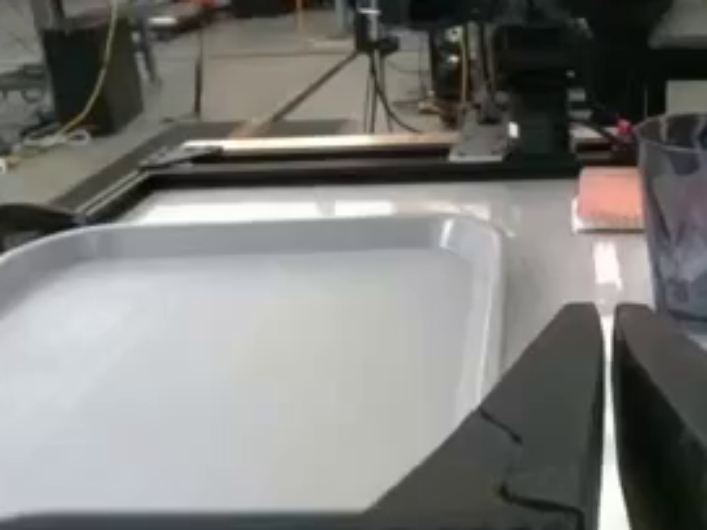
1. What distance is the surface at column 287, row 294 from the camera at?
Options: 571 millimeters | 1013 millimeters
571 millimeters
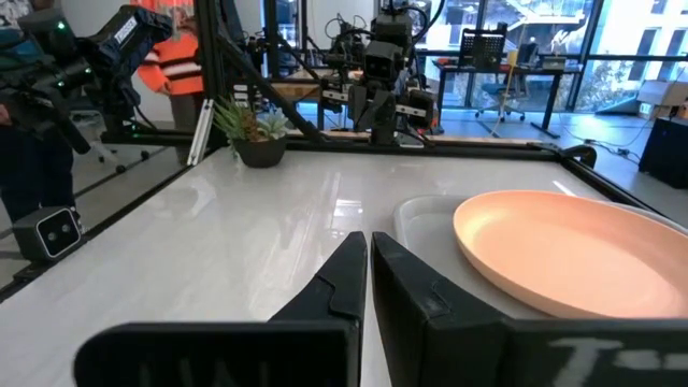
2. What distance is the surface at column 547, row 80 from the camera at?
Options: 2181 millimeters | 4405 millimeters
4405 millimeters
